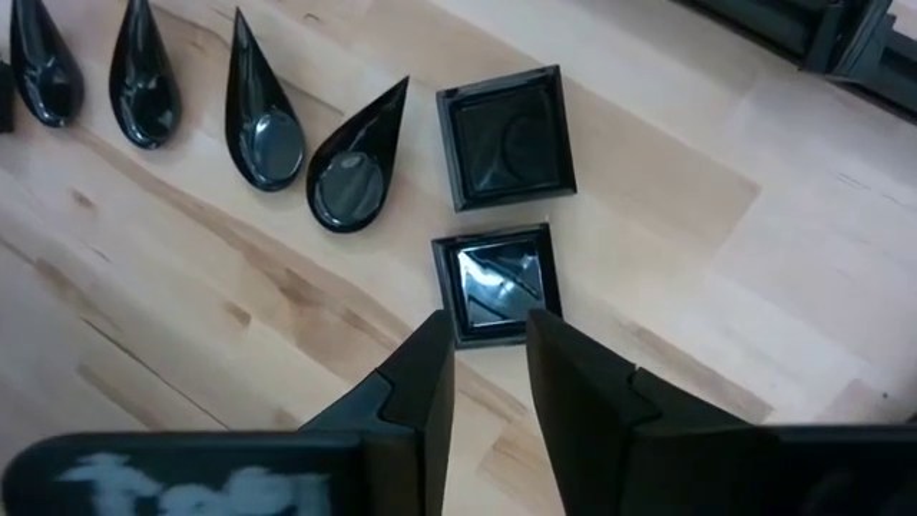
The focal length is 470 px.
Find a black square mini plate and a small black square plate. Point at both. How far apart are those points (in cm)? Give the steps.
Black square mini plate: pixel (502, 113), depth ≈ 23.4 cm
Small black square plate: pixel (495, 265), depth ≈ 24.7 cm
Offset across the image ≈ 7.7 cm
Depth offset = 24.7 - 23.4 = 1.3 cm
Straight-line distance = √(offset across the image² + depth offset²) = √(7.7² + 1.3²) = 7.8 cm
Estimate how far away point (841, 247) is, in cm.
21.3
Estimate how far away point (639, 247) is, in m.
0.237
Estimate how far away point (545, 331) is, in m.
0.093
